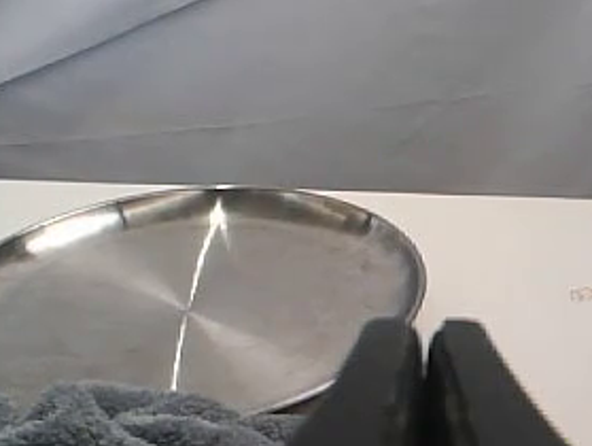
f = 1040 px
please estimate depth for the point at (508, 266)
A) 0.609 metres B) 0.335 metres
=> A
am i right that the point at (544, 406) is further from camera than the point at (102, 139)
A) Yes B) No
=> B
How far is the point at (573, 336) located from the point at (395, 111)?
A) 3.381 metres B) 0.748 metres C) 1.590 metres D) 0.351 metres
=> B
what is distance of the point at (395, 111) to the camera
A) 1.257 metres B) 2.321 metres
=> A
How far from the camera would you say the point at (402, 427) is?
A) 0.434 metres B) 0.093 metres C) 0.201 metres D) 0.934 metres
=> B
Which would the camera see as farther away: the point at (495, 187) or the point at (573, 336)?
A) the point at (573, 336) B) the point at (495, 187)
=> B
Any idea how far the point at (102, 139) is from the point at (544, 406)?
A) 0.932 metres B) 0.424 metres C) 4.511 metres D) 2.051 metres
=> A
